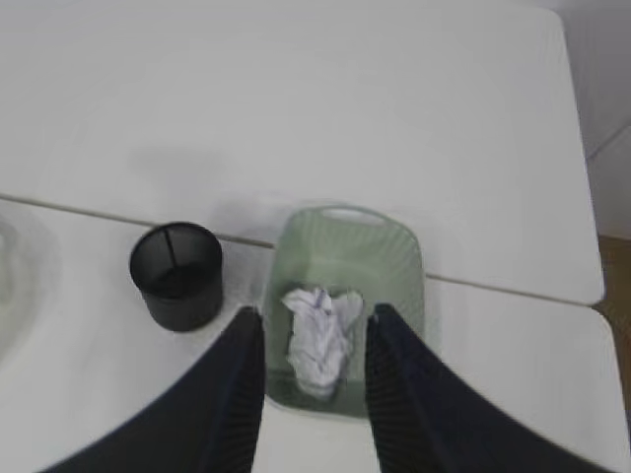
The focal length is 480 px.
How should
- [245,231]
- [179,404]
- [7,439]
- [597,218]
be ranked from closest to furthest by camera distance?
[179,404] < [7,439] < [245,231] < [597,218]

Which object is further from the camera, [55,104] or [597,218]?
[597,218]

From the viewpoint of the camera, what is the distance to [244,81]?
2.354ft

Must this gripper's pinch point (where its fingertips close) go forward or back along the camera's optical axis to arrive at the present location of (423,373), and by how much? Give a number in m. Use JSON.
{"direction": "back", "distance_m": 0.036}

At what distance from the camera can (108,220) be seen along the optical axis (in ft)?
1.909

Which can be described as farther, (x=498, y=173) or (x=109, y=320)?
(x=498, y=173)

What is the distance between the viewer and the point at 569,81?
79.2cm

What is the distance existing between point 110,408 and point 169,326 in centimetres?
9.2

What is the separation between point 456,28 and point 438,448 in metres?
0.875

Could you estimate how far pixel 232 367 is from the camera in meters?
0.087

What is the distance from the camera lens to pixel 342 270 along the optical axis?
57.6 cm

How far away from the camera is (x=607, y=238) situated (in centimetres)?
147.2

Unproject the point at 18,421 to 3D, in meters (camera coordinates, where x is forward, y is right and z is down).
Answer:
(0.461, -0.284, 0.193)

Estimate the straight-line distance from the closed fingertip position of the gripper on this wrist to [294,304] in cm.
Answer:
38.2

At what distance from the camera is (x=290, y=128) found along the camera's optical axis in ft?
2.239

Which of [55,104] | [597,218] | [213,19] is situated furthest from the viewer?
[597,218]

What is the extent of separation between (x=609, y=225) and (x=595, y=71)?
23.18 inches

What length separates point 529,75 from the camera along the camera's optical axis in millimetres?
794

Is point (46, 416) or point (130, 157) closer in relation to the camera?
point (46, 416)

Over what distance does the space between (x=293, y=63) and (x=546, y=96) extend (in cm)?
40.4

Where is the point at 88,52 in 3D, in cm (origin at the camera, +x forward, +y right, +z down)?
(71.1, -33.4, -24.1)

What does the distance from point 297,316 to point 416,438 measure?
17.06 inches

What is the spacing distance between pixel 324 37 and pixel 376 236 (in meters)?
0.402

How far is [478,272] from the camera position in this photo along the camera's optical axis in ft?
1.979

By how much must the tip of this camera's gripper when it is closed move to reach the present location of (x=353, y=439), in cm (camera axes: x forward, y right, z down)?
(37.0, 3.7, 19.9)

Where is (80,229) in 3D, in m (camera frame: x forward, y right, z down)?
(0.570, -0.277, 0.013)

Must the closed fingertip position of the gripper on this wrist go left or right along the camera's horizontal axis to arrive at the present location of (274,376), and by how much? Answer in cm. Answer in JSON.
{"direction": "left", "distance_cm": 4.3}
